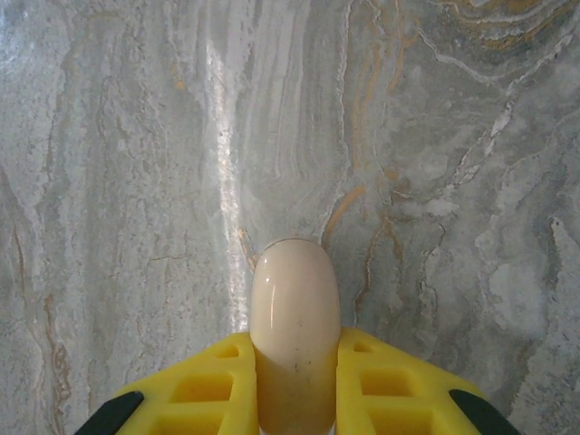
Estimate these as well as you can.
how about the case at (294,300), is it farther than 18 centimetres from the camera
No
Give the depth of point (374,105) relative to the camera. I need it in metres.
It's roughly 0.123 metres from the lens.
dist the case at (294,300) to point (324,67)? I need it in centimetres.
Close to 8.8 centimetres.
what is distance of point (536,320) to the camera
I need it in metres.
Looks like 0.111 metres.
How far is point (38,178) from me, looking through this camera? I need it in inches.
The camera is 6.9 inches from point (38,178).
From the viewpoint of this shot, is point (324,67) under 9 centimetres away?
No
